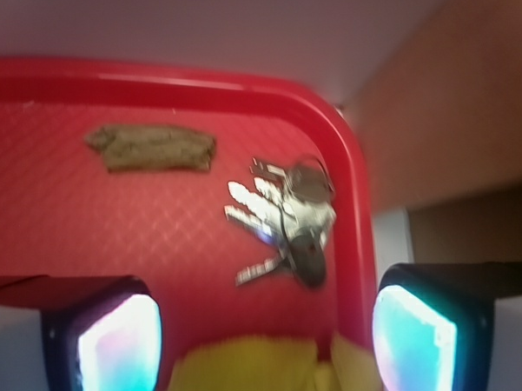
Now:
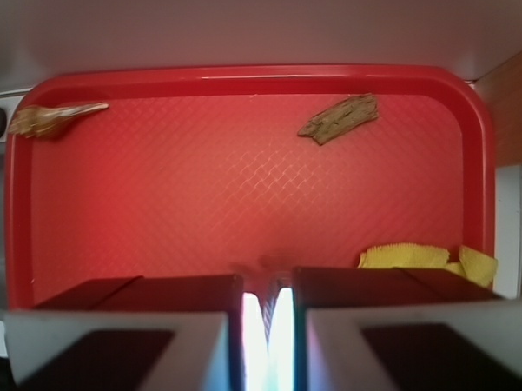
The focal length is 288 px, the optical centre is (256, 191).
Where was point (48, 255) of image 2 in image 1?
out of view
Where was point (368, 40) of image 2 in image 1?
[177, 19]
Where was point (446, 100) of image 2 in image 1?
[305, 126]
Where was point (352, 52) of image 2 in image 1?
[161, 41]
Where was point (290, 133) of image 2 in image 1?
[71, 159]
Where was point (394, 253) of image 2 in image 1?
[230, 355]
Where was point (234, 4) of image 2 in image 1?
out of view
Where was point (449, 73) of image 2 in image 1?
[307, 89]
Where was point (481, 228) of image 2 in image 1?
[359, 303]
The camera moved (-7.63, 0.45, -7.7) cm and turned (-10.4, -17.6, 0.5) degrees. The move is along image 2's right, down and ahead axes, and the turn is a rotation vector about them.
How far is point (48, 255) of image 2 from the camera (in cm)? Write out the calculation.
Same point in image 1: out of view, so can't triangulate
Depth ≈ 24.1 cm
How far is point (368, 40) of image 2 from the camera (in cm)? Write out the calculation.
Same point in image 1: (177, 19)
Lens distortion: too large to triangulate
Depth ≈ 19.1 cm
